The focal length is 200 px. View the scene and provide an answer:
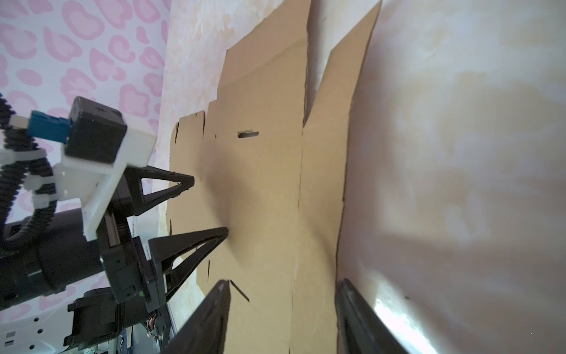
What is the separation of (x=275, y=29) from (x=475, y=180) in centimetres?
17.7

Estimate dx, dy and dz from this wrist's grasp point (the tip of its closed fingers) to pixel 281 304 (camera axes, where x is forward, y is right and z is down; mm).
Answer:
(64, 1, 44)

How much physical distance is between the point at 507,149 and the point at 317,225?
3.73 inches

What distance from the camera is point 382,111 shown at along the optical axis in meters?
0.106

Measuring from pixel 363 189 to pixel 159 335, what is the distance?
1.642 feet

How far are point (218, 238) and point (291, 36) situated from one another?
18.5cm

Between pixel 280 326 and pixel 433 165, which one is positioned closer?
pixel 433 165

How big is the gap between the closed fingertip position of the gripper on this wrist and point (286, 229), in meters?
0.063

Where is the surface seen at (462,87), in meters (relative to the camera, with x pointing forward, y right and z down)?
(0.083, 0.076, -0.036)

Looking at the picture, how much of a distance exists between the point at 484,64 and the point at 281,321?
0.188 meters

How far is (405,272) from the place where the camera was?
95 millimetres

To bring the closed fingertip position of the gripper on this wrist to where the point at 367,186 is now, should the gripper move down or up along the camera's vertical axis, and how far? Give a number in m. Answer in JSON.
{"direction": "up", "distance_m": 0.046}

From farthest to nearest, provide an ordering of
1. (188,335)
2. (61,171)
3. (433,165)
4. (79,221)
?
(79,221) > (61,171) > (433,165) > (188,335)

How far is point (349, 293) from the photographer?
0.265ft

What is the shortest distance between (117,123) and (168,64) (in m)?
0.461

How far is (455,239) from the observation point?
83 mm

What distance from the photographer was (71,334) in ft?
1.081

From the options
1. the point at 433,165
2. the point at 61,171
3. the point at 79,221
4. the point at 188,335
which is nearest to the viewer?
the point at 188,335

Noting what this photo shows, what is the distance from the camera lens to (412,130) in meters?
0.096

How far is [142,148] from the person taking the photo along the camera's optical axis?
0.148 m

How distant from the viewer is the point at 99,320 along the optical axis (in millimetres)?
360

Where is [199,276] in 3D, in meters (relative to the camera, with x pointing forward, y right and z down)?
(0.285, -0.118, 0.133)

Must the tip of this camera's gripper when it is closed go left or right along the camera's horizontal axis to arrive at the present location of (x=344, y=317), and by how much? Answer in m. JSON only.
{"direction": "right", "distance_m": 0.027}

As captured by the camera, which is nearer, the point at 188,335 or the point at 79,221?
the point at 188,335

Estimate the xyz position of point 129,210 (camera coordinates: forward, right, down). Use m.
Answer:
(0.184, -0.141, 0.028)

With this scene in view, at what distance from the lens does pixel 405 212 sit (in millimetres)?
96

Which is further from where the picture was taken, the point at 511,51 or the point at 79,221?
the point at 79,221
